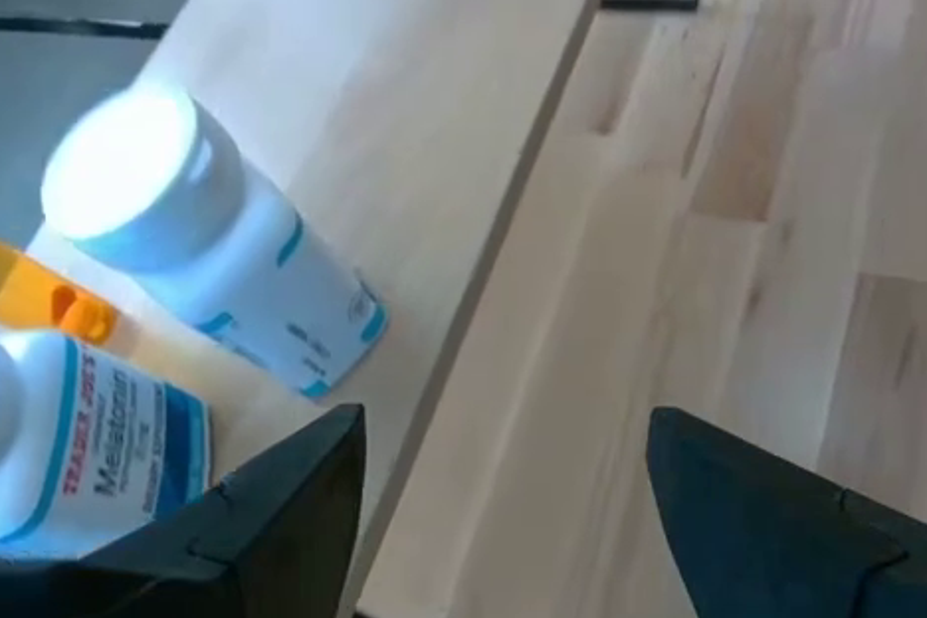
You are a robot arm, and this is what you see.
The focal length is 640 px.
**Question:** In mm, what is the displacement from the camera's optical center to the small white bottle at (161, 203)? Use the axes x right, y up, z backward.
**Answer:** -58, 24, -124

